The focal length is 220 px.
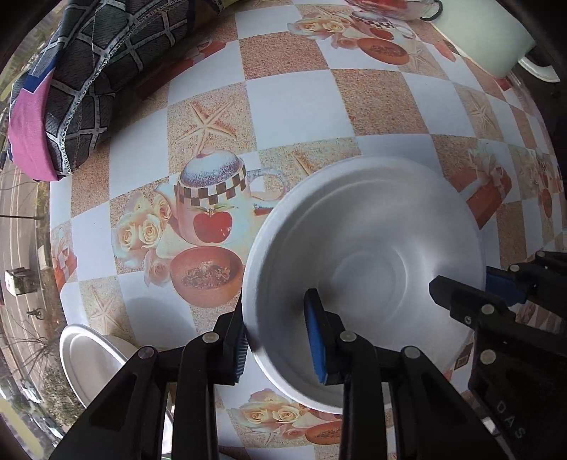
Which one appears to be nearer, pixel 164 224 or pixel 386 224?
pixel 386 224

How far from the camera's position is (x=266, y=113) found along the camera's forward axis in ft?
0.44

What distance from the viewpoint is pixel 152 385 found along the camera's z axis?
2.00 inches

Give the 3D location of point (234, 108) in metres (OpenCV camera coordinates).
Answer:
(-0.032, -0.096, 0.136)

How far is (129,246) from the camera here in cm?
14.2

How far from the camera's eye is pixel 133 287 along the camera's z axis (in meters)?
0.14

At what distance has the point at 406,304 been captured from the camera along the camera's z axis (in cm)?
11.9

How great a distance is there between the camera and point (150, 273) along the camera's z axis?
141mm

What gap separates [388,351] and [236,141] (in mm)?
149

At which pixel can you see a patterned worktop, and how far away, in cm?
(291, 102), 13.4 cm

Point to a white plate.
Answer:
[84, 360]

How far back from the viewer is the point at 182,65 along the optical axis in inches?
5.43

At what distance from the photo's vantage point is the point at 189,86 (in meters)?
0.14

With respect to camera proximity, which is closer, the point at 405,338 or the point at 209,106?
the point at 405,338

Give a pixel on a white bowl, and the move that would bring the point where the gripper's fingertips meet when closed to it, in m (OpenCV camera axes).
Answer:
[365,268], offset (0.053, -0.018, -0.006)

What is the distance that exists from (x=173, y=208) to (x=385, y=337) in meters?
0.17

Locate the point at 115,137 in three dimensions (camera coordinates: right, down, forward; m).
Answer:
(-0.151, -0.096, 0.142)

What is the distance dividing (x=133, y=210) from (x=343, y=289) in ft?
0.53

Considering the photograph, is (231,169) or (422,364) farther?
(231,169)

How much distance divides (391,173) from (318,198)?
0.125 ft
